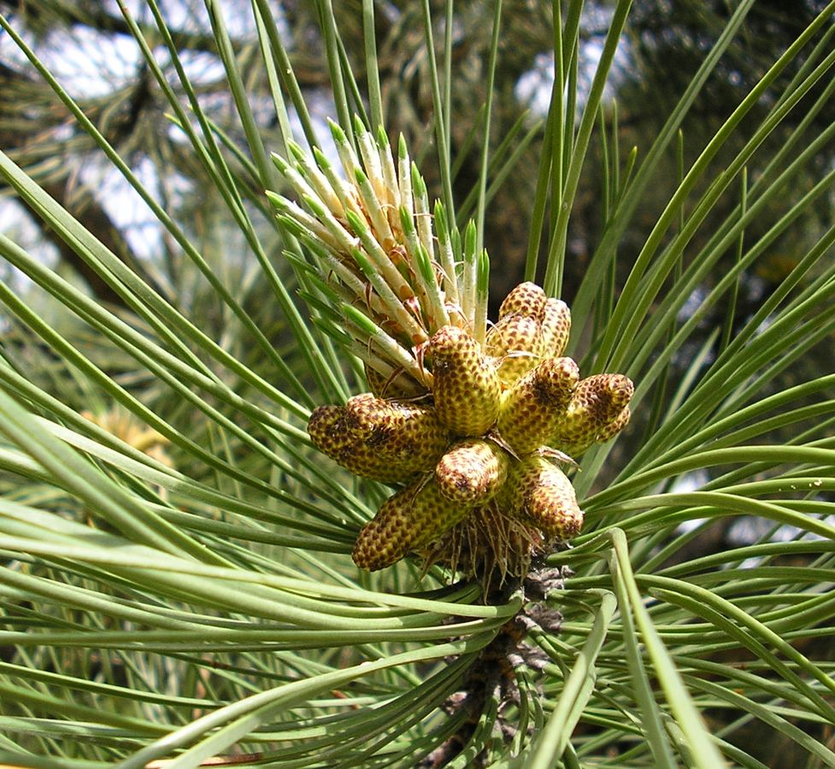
Measure longest side of the cluster of pollen cones located at (441,368).
A. 84 millimetres
B. 183 millimetres
C. 398 millimetres
Answer: A. 84 millimetres
will need to grip the brown-speckled pollen cone located at (379,437), how wide is it
Answer: 14 millimetres.
Width across the cluster of pollen cones located at (441,368), please.
A. 22 millimetres
B. 108 millimetres
C. 10 millimetres
D. 49 millimetres
Answer: D. 49 millimetres
